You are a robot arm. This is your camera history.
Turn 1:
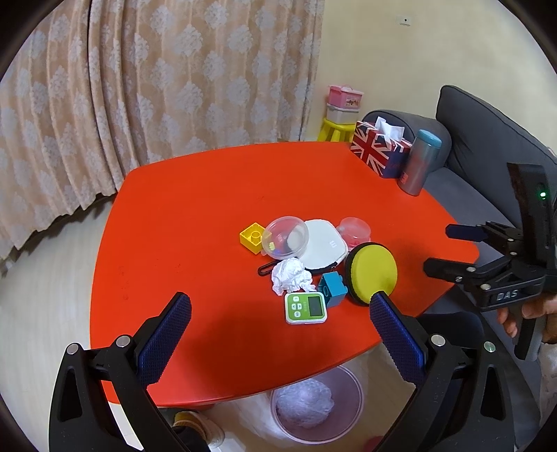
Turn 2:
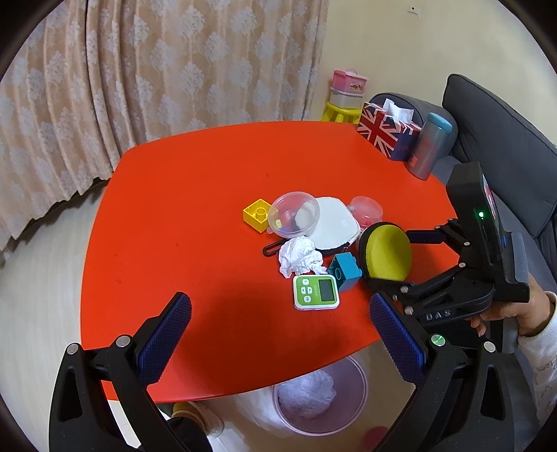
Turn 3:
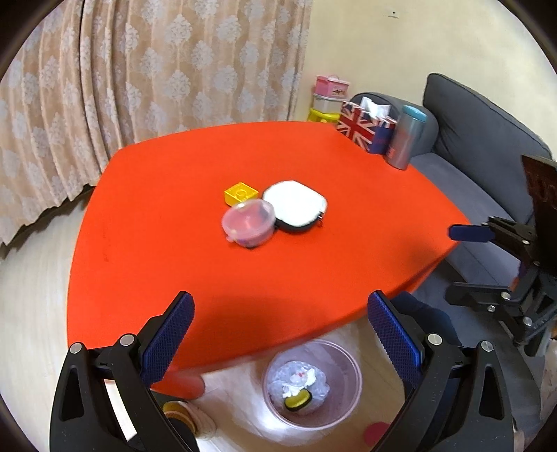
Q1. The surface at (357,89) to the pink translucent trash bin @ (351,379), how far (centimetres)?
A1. 179.0 centimetres

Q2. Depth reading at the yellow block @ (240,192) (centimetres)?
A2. 28.1 centimetres

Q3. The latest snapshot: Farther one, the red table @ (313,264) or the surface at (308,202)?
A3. the surface at (308,202)

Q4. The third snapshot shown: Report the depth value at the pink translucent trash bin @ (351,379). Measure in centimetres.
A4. 38.8 centimetres

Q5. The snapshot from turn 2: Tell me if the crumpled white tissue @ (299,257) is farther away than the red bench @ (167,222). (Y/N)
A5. N

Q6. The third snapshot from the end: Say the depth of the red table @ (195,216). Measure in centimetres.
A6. 33.6 centimetres

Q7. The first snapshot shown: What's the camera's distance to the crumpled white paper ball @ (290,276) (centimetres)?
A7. 24.2 centimetres

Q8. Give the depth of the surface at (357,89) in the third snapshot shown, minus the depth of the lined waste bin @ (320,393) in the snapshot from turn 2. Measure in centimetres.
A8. 83.8 centimetres

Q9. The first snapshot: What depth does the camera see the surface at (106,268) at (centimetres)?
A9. 24.3 centimetres

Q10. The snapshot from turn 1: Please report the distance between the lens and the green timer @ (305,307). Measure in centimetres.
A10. 23.6 centimetres

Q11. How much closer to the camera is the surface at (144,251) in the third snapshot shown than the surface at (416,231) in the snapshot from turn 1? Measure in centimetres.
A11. 14.3 centimetres

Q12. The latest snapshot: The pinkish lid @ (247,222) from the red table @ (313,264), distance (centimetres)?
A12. 8.8 centimetres

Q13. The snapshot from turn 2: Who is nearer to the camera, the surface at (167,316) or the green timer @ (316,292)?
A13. the surface at (167,316)

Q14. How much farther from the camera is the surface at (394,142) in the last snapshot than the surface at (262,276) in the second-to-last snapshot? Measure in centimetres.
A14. 19.8 centimetres

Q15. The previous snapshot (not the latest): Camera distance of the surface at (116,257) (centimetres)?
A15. 21.9 centimetres

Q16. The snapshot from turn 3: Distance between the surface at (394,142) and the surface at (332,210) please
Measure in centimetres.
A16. 29.9 centimetres

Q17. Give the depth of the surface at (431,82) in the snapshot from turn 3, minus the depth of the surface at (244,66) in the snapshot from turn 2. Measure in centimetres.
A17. -23.0 centimetres

